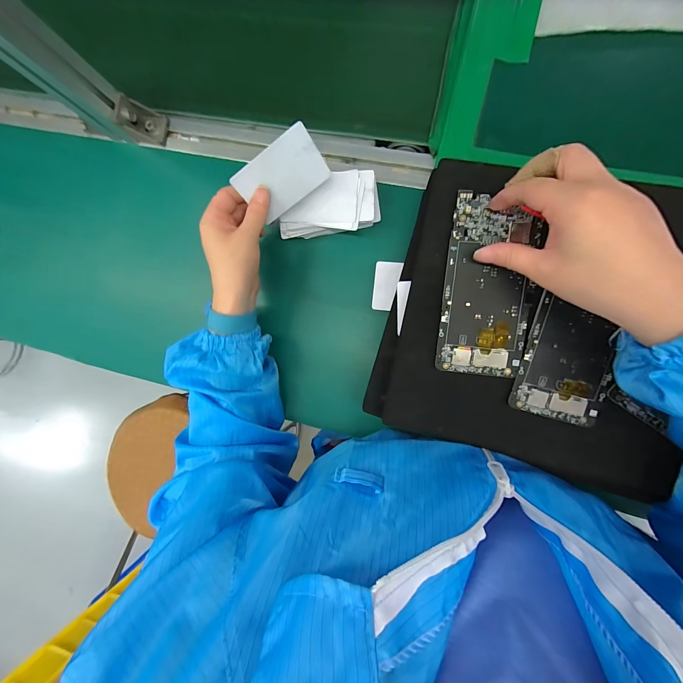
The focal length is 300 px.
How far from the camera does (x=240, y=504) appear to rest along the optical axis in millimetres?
252

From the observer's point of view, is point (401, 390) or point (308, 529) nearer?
point (308, 529)

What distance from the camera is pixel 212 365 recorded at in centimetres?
28.8

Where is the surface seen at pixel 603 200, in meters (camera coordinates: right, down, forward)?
(0.158, -0.085, 0.182)

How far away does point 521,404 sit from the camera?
0.886 ft

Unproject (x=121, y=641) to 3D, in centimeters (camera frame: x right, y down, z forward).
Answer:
(-12.3, 16.8, 17.0)

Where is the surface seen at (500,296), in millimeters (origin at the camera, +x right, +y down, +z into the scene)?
(140, -40, 265)

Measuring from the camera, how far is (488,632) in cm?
15.9

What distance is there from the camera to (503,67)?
320 mm

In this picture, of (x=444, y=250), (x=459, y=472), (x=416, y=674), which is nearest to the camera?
(x=416, y=674)

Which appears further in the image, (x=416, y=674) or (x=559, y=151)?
(x=559, y=151)

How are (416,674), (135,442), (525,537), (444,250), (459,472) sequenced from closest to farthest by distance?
(416,674) < (525,537) < (459,472) < (444,250) < (135,442)

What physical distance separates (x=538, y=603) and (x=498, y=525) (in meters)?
0.04

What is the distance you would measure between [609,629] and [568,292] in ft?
0.60

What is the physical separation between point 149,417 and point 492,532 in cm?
73.2

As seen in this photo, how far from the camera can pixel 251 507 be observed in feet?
0.84

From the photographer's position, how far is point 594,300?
19.4cm

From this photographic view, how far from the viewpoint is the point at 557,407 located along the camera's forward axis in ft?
0.87

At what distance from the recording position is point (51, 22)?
601 millimetres

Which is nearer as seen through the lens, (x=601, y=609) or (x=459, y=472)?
(x=601, y=609)

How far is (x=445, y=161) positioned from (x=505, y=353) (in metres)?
0.18

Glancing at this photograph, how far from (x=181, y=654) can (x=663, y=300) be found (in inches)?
13.30

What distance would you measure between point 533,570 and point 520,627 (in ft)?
0.11
